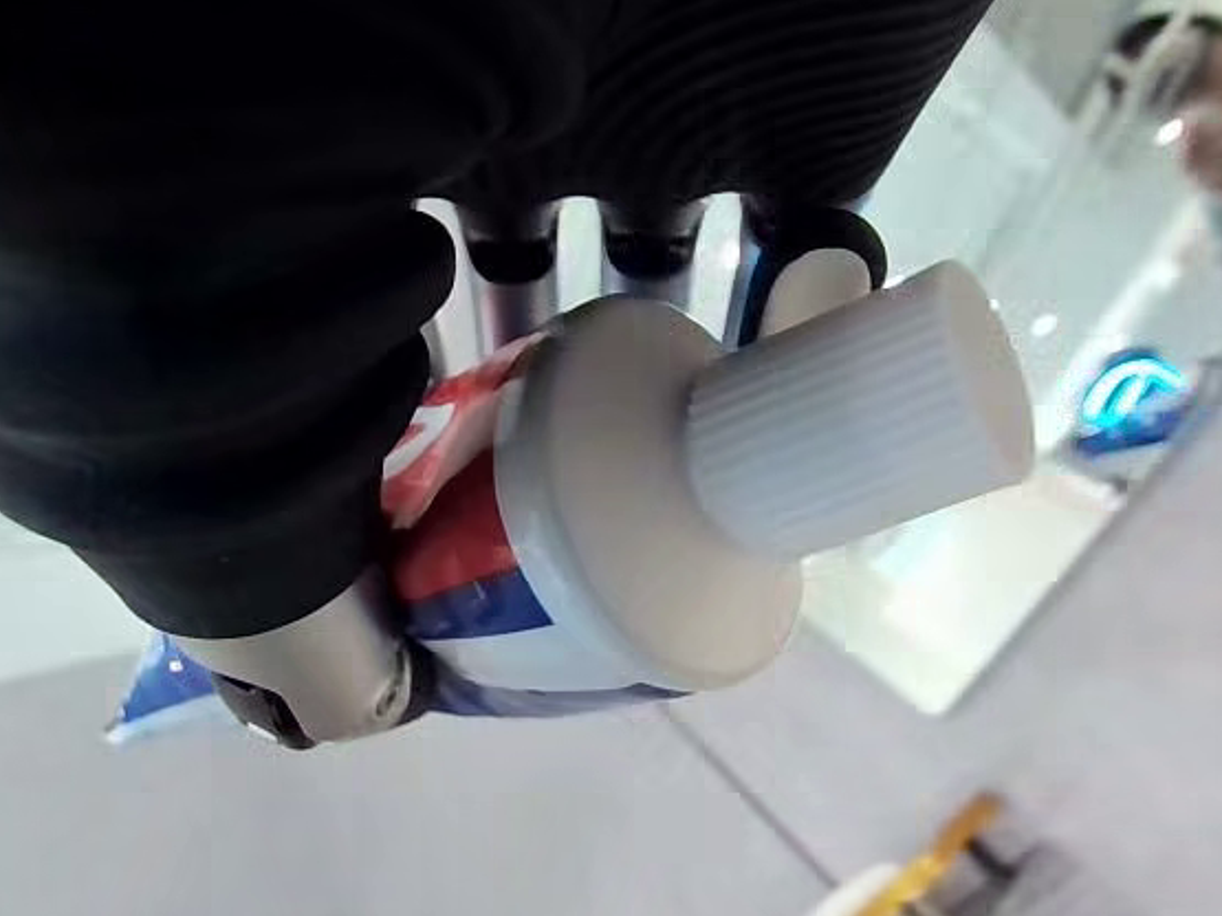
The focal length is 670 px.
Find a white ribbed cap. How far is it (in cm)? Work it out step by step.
Pixel: (877, 415)
Endpoints: (692, 474), (1015, 359)
Size in pixels = √((1015 − 692)² + (474 − 359)²) = 343 px
Actual size ≈ 4.1 cm
Depth = focal length × actual size / size in pixels = 670 × 4.1 / 343 = 8.0 cm
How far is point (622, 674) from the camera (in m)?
0.09
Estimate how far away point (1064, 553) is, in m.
0.41
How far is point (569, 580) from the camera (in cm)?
8.2
